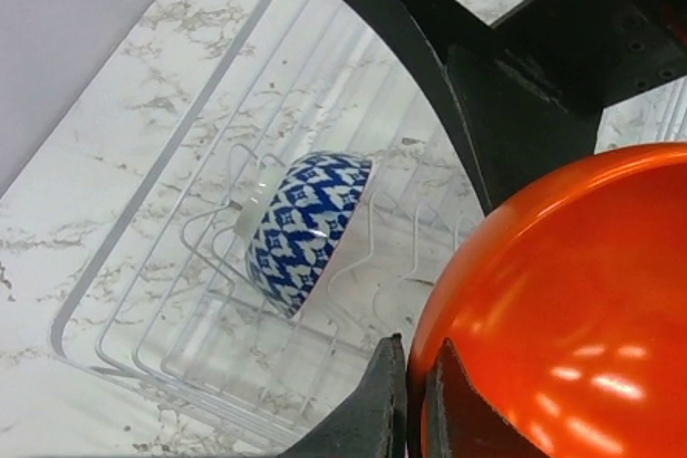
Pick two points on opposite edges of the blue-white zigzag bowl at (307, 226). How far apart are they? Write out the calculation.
Actual size ≈ 9.3 cm
Edges: (258, 288), (331, 153)
Apparent size = √((331 - 258)² + (288 - 153)²) = 153 px
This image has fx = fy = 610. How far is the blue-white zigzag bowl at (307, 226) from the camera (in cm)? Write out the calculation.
Distance from the camera = focal length × actual size / apparent size = 610 × 9.3 / 153 = 37.1 cm
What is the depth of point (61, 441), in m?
0.437
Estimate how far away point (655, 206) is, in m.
0.149
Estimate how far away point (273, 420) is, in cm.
42.6
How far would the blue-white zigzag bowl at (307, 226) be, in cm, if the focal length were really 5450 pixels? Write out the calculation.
Distance from the camera = focal length × actual size / apparent size = 5450 × 9.3 / 153 = 331.3 cm
